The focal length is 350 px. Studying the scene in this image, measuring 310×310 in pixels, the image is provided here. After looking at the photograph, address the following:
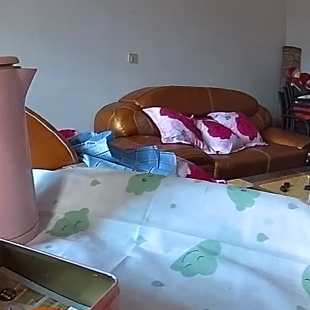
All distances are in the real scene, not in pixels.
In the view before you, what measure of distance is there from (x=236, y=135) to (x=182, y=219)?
259.5 centimetres

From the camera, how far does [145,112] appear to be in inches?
106.31

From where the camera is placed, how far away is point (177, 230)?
1.356 feet

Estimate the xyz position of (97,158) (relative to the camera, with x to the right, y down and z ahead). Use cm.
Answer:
(-23.7, 1.2, 143.1)

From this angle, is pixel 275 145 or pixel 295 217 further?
pixel 275 145

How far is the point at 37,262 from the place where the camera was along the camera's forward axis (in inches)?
11.42

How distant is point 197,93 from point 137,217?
9.503 ft

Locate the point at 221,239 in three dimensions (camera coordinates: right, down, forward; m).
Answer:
(0.080, 0.096, 0.400)

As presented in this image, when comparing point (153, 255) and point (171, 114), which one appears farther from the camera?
point (171, 114)

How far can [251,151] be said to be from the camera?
280.8 cm

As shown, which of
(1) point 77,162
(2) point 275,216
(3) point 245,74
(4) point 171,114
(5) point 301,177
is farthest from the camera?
(3) point 245,74

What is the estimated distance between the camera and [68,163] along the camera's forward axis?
4.248ft

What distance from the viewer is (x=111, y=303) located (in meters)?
0.24

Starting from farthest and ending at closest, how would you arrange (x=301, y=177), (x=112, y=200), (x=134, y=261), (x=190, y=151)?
(x=190, y=151) > (x=301, y=177) > (x=112, y=200) > (x=134, y=261)

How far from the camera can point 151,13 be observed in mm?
3055

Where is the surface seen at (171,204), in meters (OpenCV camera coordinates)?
(0.021, 0.062, 0.440)

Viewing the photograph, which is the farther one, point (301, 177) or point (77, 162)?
point (301, 177)

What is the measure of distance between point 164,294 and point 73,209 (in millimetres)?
196

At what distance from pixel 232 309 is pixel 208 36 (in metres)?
3.55

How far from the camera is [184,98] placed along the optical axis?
10.107ft

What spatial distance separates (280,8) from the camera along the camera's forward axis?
4.28 m

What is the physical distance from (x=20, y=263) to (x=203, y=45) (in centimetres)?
348.4

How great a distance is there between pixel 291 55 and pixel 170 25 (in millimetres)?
2054
